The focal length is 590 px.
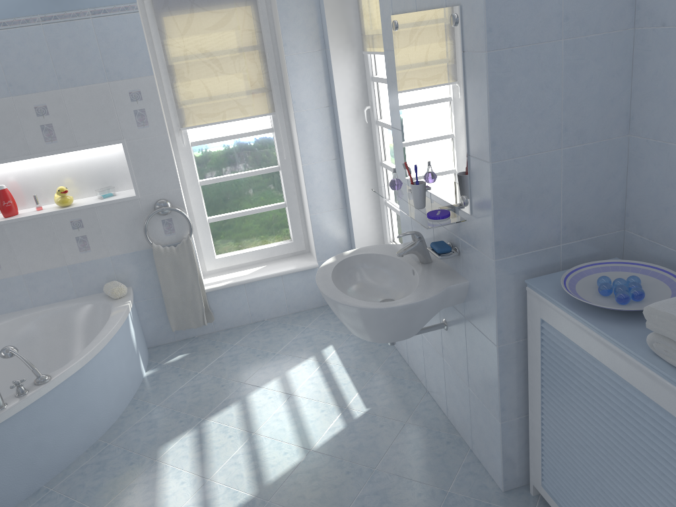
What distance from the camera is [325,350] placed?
138 inches

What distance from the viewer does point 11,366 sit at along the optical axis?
11.1ft

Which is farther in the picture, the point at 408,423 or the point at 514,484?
the point at 408,423

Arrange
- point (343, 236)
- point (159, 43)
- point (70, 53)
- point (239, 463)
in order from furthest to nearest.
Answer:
point (343, 236) > point (159, 43) > point (70, 53) > point (239, 463)

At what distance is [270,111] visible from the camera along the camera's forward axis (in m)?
3.72

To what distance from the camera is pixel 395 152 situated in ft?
8.81

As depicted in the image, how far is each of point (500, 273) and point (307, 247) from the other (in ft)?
7.47

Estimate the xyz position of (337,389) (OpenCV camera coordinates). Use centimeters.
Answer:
(-1, 72, 312)

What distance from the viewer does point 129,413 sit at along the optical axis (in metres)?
3.17

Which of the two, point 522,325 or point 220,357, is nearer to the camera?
point 522,325

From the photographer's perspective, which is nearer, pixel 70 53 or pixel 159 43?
pixel 70 53

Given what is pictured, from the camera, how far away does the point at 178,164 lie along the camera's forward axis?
12.2 feet

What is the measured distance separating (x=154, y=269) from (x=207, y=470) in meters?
1.46

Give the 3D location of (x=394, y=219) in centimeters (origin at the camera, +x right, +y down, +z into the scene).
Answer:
(35, -21, 362)

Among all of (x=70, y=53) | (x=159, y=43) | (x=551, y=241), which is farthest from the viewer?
(x=159, y=43)

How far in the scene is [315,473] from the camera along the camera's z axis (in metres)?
2.56

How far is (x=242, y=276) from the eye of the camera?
3.88m

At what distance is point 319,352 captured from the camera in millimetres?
3495

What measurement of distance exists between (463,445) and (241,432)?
3.53 feet

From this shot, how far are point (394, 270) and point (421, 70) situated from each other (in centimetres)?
84

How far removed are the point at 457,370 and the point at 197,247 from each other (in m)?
2.09

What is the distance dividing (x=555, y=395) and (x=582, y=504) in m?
0.37

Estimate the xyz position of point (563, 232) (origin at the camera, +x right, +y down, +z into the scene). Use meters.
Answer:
(0.77, -0.07, 1.99)
